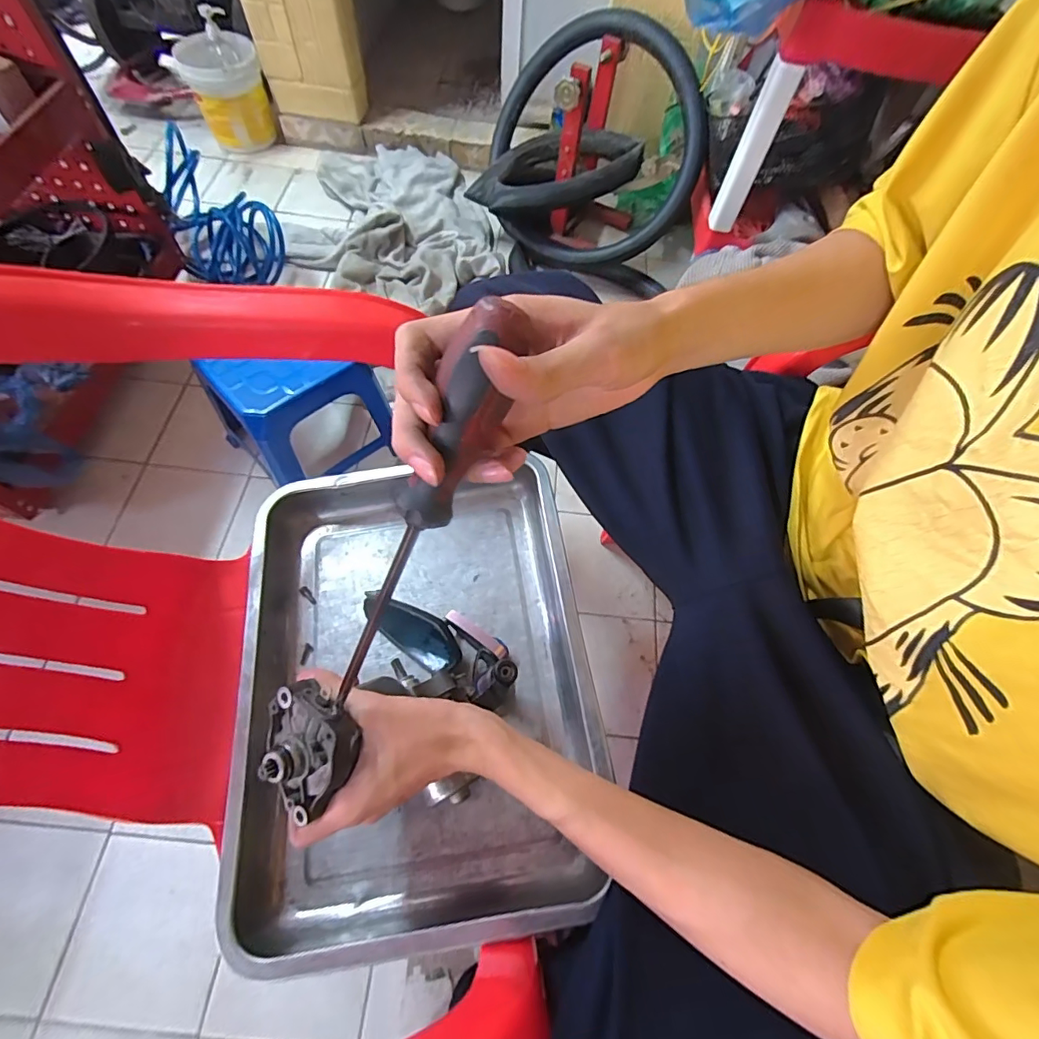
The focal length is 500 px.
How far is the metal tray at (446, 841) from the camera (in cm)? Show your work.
Endpoints: (387, 466), (387, 962)
Physical size ≈ 43.9 cm
Size in the image = 962 - 466 = 496 px
Depth = focal length × physical size / size in the image = 500 × 43.9 / 496 = 44.3 cm
